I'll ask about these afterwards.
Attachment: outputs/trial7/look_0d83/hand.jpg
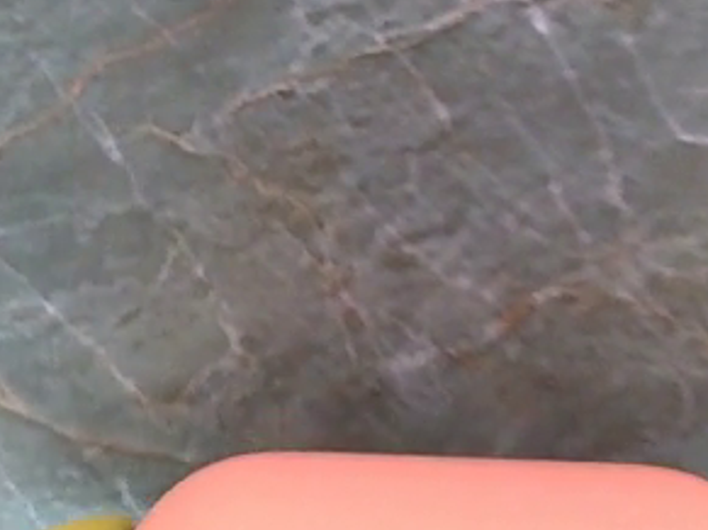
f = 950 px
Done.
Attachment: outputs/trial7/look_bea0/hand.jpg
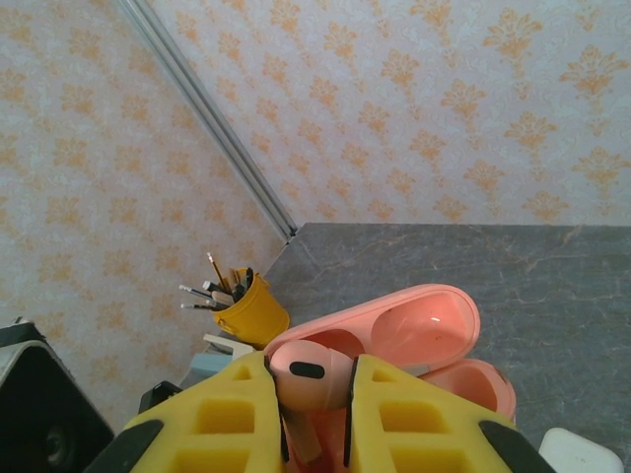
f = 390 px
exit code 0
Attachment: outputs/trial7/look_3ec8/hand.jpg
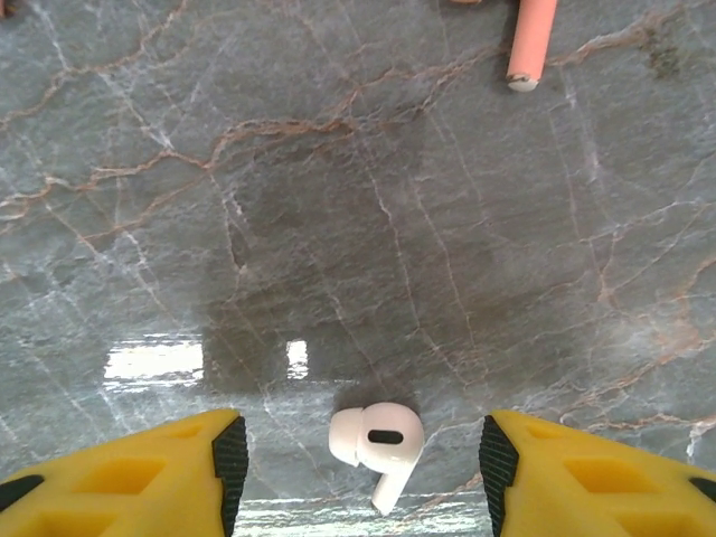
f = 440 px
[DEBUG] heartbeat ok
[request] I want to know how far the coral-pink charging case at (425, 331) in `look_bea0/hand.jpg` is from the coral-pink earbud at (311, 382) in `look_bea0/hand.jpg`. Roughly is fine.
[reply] ~4 cm
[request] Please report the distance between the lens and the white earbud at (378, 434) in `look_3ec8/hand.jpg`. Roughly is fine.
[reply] ~10 cm
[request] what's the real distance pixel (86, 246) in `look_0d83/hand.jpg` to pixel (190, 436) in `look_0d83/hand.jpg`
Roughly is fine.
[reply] ~2 cm
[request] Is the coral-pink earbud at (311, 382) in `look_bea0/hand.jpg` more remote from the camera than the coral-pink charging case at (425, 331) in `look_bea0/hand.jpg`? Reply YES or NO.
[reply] NO
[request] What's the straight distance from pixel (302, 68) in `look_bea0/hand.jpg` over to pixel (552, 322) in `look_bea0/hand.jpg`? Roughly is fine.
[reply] ~51 cm
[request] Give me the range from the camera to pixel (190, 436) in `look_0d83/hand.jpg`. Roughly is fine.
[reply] ~11 cm
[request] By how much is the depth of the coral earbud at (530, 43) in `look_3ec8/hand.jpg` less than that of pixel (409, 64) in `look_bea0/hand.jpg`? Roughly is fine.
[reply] 44 cm
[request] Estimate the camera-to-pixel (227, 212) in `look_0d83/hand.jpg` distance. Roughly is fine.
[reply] ~9 cm
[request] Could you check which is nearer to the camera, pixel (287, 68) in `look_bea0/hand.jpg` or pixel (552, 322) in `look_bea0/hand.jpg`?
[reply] pixel (552, 322) in `look_bea0/hand.jpg`
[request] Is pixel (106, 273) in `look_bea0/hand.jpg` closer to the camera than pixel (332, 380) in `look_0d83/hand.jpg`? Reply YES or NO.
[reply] NO
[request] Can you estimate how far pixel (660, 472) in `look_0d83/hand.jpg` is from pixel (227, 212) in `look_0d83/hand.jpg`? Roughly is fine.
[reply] ~5 cm
